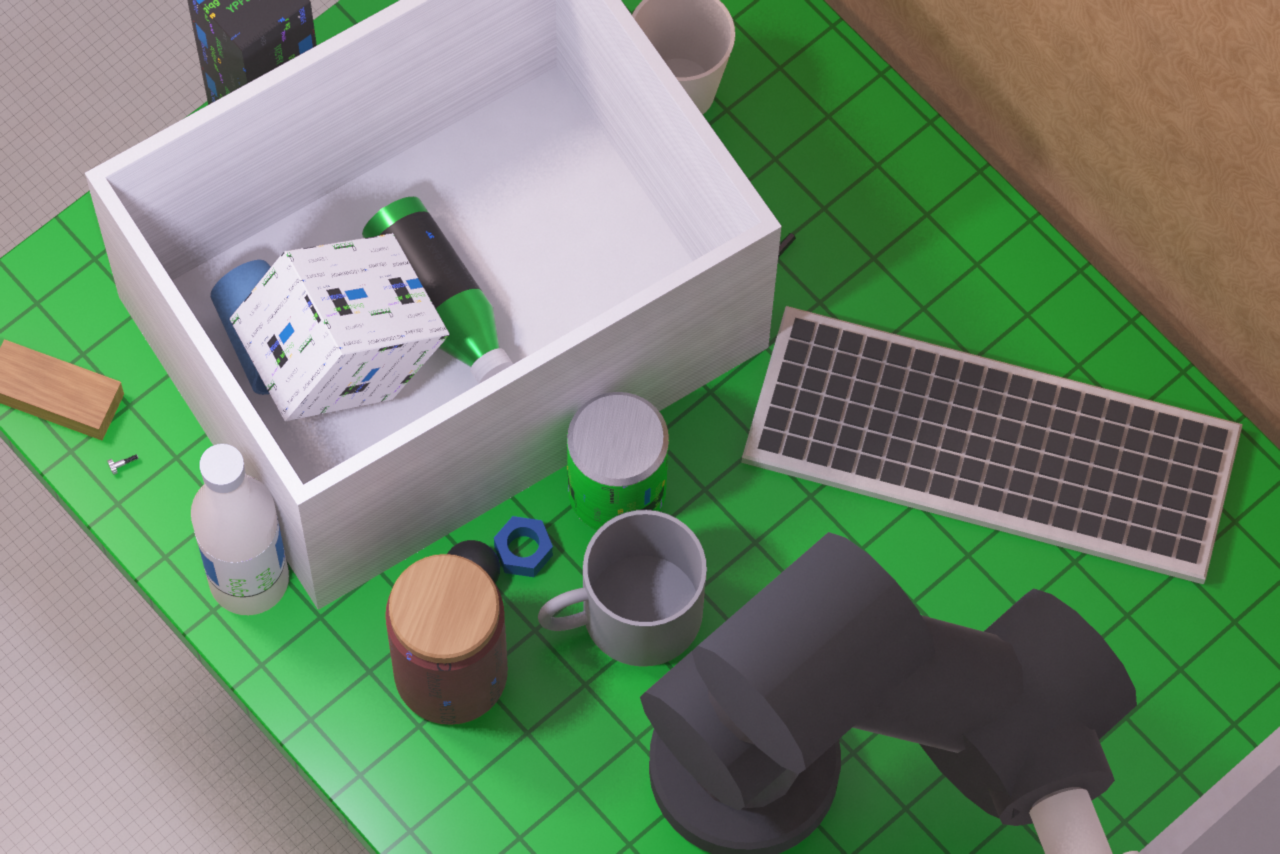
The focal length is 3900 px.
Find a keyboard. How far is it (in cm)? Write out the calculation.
Pixel: (993, 444)
Endpoints: (764, 383), (1222, 504)
Apparent size = sqrt((1222 - 764)**2 + (504 - 383)**2) = 474 px
True size ~ 35.6 cm
Distance = focal length * true size / apparent size = 3900 * 35.6 / 474 = 292.9 cm
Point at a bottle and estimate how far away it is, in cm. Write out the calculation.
Pixel: (238, 535)
Endpoints: (197, 539), (277, 519)
Apparent size = sqrt((277 - 197)**2 + (539 - 519)**2) = 82 px
True size ~ 5.8 cm
Distance = focal length * true size / apparent size = 3900 * 5.8 / 82 = 275.9 cm
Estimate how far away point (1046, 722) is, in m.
2.56
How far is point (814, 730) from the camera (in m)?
2.46
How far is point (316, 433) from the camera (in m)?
2.95
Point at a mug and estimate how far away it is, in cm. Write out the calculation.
Pixel: (638, 589)
Endpoints: (605, 652), (667, 514)
Apparent size = sqrt((667 - 605)**2 + (652 - 514)**2) = 151 px
True size ~ 11.6 cm
Distance = focal length * true size / apparent size = 3900 * 11.6 / 151 = 299.6 cm
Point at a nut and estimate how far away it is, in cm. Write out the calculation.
Pixel: (520, 530)
Endpoints: (494, 542), (552, 550)
Apparent size = sqrt((552 - 494)**2 + (550 - 542)**2) = 59 px
True size ~ 4.3 cm
Distance = focal length * true size / apparent size = 3900 * 4.3 / 59 = 284.2 cm
